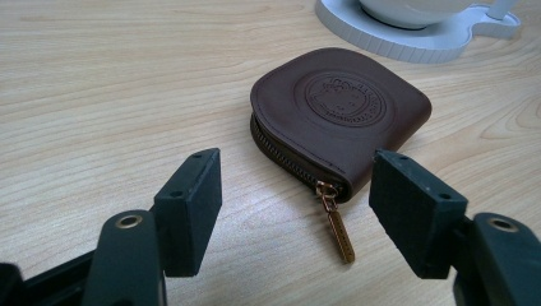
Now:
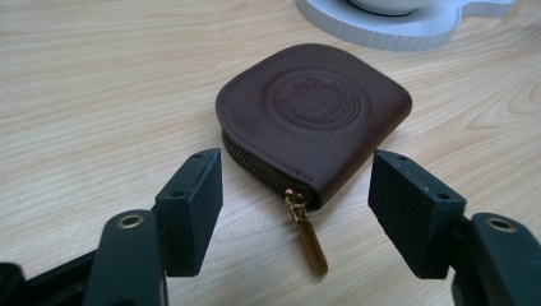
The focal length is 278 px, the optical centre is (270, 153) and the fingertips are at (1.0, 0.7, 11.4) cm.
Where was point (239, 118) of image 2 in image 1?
[273, 111]
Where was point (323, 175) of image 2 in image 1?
[354, 168]
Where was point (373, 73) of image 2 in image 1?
[396, 79]
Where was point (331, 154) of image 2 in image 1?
[360, 150]
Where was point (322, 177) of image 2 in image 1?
[353, 171]
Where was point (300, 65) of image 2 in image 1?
[328, 67]
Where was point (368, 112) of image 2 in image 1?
[393, 114]
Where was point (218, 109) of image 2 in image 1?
[253, 101]
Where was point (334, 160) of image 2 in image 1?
[364, 155]
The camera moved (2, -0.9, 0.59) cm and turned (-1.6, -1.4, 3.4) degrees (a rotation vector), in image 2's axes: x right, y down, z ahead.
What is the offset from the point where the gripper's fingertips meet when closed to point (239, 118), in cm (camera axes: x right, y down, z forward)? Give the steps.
In image 1: (273, 111)
Lens distortion: small
Corrected for the turn = (273, 111) rotated by (1.6, 1.4, -3.4) degrees = (277, 103)
Parallax in x = 277 − 239 = 38 px
Pixels from centre = 277 − 270 = 7 px
Depth = (focal length × move right − pixels from centre × move ahead) ÷ parallax = (278 × 2 − 7 × 0.59) ÷ 38 = (556 − 4.13) ÷ 38 = 551.87 ÷ 38 = 14.5 cm
Right of the camera = (x − centre x) × depth ÷ focal length = (239 − 270) × 14.5 ÷ 278 = -1.6 cm
Down from the camera = (y − centre y) × depth ÷ focal length = (118 − 153) × 14.5 ÷ 278 = -1.8 cm
From the fingertips = (right, down, depth) − fingertips = (-1.6, -1.8, 14.5) − (1.0, 0.7, 11.4) = (-2.6, -2.5, 3.1) cm
Is that point where the fingertips would close? no
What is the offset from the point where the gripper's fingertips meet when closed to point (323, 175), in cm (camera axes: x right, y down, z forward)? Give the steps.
In image 1: (354, 168)
Lens distortion: small
Corrected for the turn = (354, 168) rotated by (1.6, 1.4, -3.4) degrees = (362, 155)
Parallax in x = 362 − 323 = 39 px
Pixels from centre = 362 − 270 = 92 px
Depth = (focal length × move right − pixels from centre × move ahead) ÷ parallax = (278 × 2 − 92 × 0.59) ÷ 39 = (556 − 54.28) ÷ 39 = 501.72 ÷ 39 = 12.9 cm
Right of the camera = (x − centre x) × depth ÷ focal length = (323 − 270) × 12.9 ÷ 278 = 2.5 cm
Down from the camera = (y − centre y) × depth ÷ focal length = (175 − 153) × 12.9 ÷ 278 = 1.0 cm
From the fingertips = (right, down, depth) − fingertips = (2.5, 1.0, 12.9) − (1.0, 0.7, 11.4) = (1.5, 0.3, 1.5) cm
Is that point where the fingertips would close? maybe
